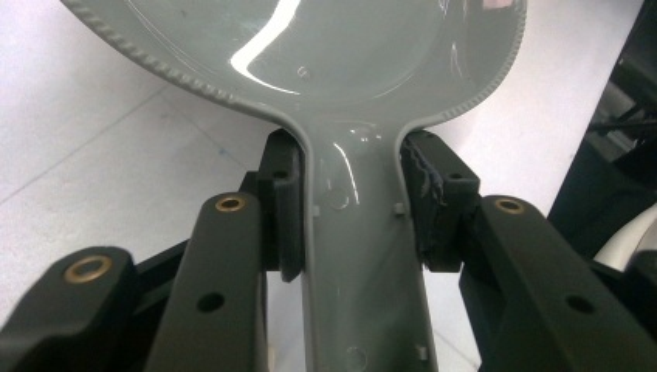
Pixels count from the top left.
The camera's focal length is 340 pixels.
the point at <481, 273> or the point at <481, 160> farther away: the point at <481, 160>
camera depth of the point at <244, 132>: 6.5in
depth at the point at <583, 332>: 1.9in
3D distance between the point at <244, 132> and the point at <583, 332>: 5.9in
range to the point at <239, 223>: 2.8in
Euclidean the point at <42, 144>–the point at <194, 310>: 5.4in
